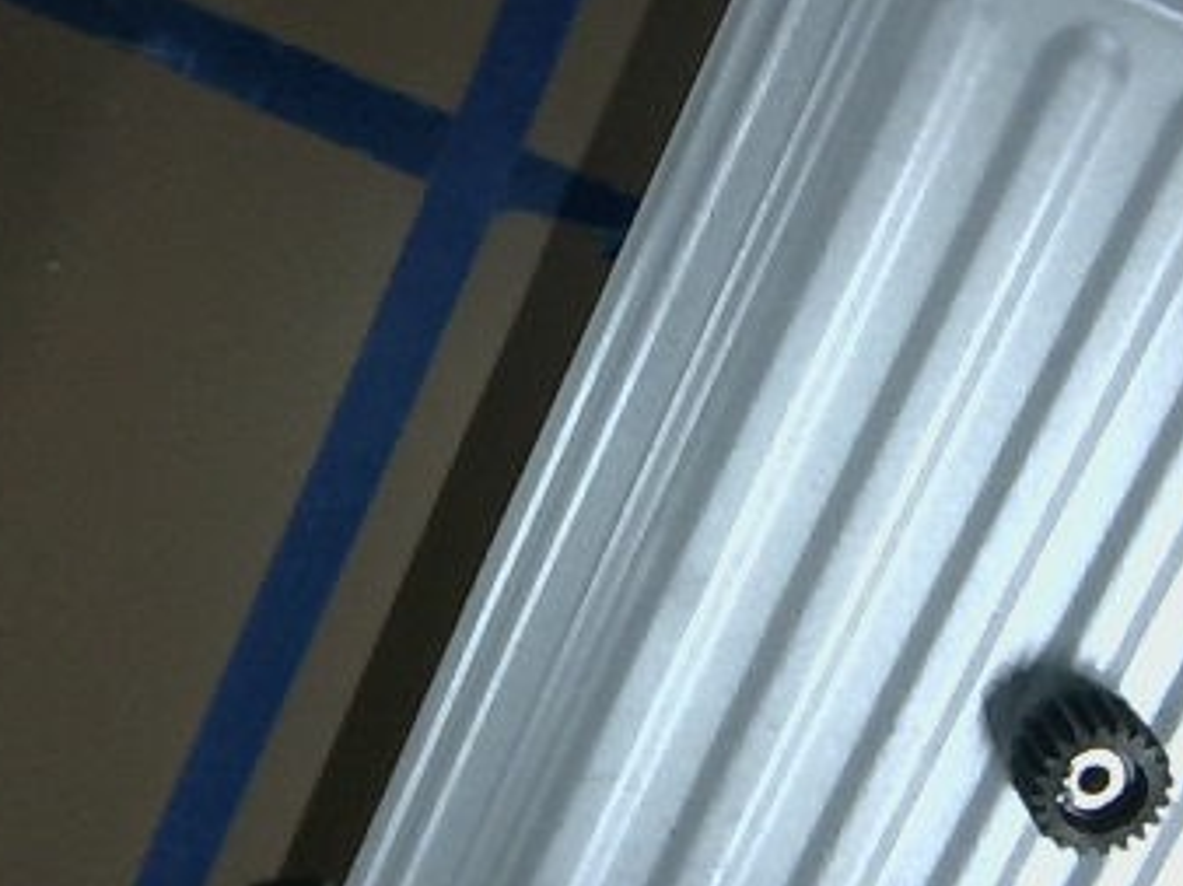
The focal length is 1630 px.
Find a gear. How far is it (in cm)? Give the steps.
Position in the image: (1090, 768)
Opposite edges: (1027, 710), (1145, 829)
Span in pixels = √((1145 − 1027)² + (829 − 710)²) = 168 px
Real span ≈ 2.3 cm
Distance = focal length × real span / span in pixels = 1630 × 2.3 / 168 = 22.3 cm
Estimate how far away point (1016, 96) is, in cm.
22.4
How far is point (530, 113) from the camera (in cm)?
22.3
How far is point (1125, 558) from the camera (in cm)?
23.9
